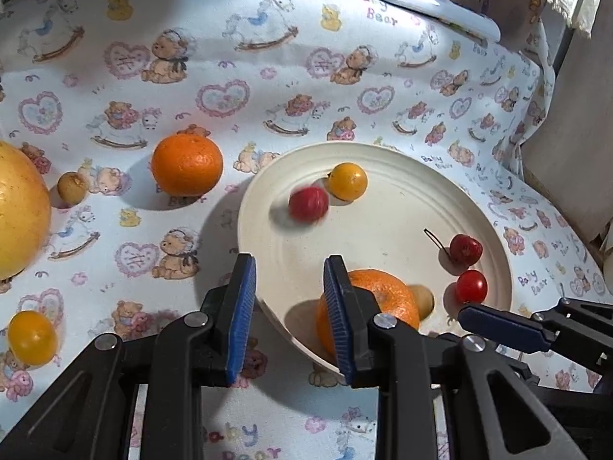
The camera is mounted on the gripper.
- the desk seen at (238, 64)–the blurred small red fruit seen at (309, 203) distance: 10.1 cm.
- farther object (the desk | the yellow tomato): The yellow tomato.
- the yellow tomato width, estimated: 2.9 cm.
